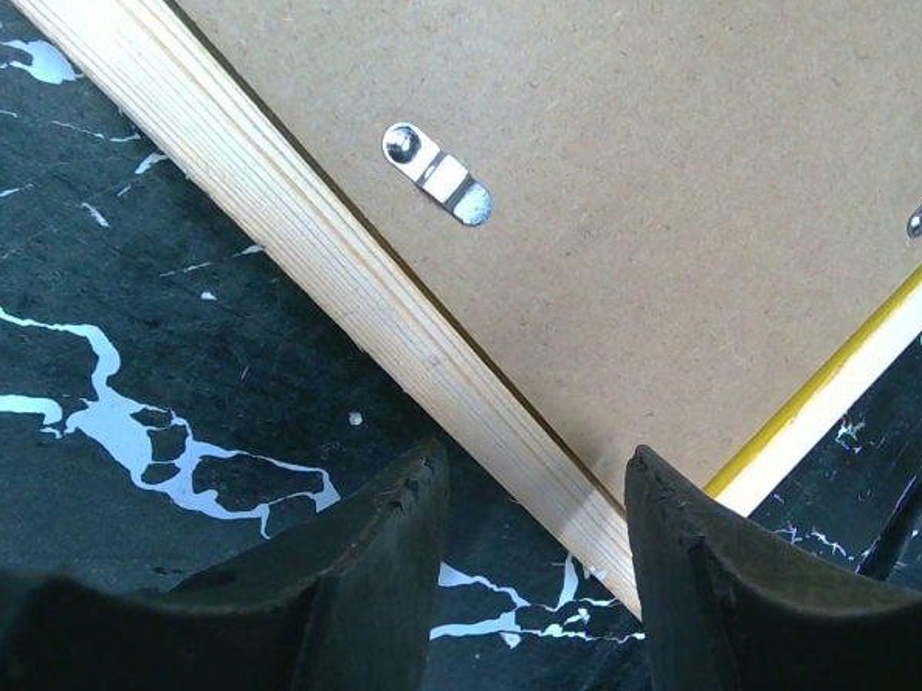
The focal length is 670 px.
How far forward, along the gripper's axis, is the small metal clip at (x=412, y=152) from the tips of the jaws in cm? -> About 2.7 cm
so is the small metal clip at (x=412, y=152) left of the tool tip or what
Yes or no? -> Yes
